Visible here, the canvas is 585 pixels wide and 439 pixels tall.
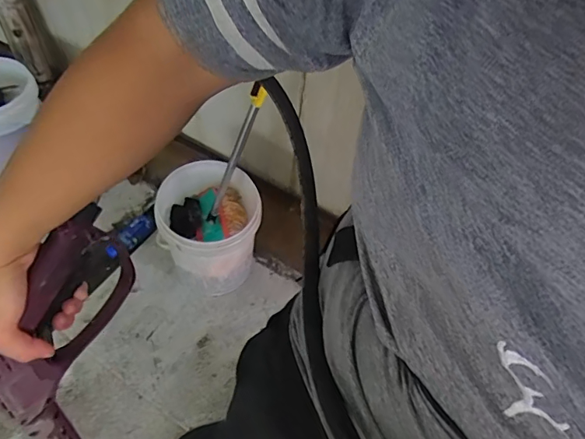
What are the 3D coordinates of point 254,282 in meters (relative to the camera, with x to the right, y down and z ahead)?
(-0.125, 0.206, 1.593)

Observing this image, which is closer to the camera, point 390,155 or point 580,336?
point 580,336

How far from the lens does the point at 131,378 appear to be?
1.366 metres

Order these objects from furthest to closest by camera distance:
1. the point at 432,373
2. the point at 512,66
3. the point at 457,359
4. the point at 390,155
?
the point at 432,373 > the point at 457,359 > the point at 390,155 > the point at 512,66

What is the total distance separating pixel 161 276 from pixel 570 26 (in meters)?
1.540

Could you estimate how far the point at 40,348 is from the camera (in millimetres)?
431

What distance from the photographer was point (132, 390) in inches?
52.95

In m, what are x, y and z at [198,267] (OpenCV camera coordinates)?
(-0.267, 0.136, 1.363)

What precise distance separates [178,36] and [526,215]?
248 mm

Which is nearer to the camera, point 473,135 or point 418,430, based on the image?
point 473,135

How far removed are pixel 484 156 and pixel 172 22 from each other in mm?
226

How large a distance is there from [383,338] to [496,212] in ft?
0.479

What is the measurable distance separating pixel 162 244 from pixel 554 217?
1.308m

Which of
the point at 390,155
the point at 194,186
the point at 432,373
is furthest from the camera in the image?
the point at 194,186

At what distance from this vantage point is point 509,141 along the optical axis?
19.2cm

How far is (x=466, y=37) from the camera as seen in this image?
0.658 feet

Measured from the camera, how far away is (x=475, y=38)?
0.651 feet

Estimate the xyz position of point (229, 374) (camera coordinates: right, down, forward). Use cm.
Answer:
(-18.3, 45.1, 140.1)

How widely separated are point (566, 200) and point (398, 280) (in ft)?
0.376

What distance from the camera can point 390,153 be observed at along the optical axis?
0.778 ft

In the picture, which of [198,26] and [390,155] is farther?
[198,26]

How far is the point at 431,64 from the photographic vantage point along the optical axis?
20.6 centimetres

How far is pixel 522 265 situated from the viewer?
0.204 m
